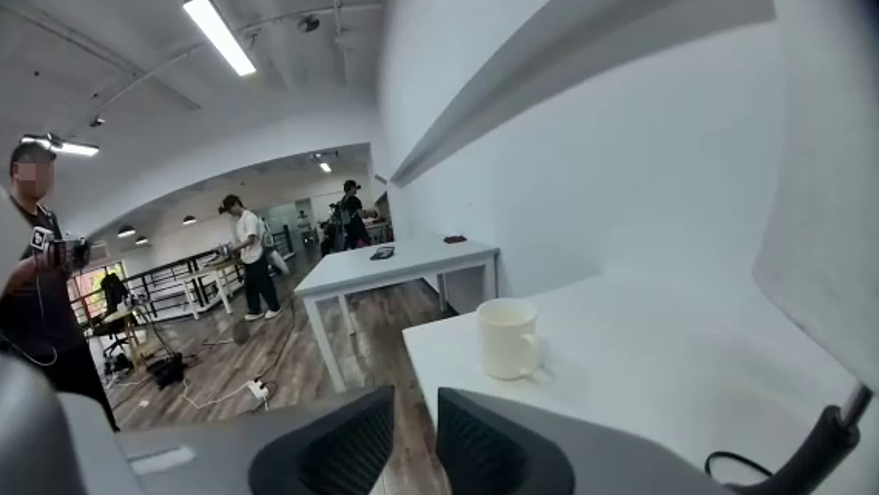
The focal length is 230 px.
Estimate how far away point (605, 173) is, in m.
0.483
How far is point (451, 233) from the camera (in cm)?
171.3
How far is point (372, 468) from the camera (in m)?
0.082
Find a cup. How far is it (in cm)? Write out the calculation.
Pixel: (508, 338)
Opposite edges: (478, 341), (535, 336)
Apparent size = √((535 − 478)² + (341 − 336)²) = 57 px
Actual size ≈ 7.5 cm
Depth = focal length × actual size ÷ apparent size = 230 × 7.5 ÷ 57 = 30.3 cm
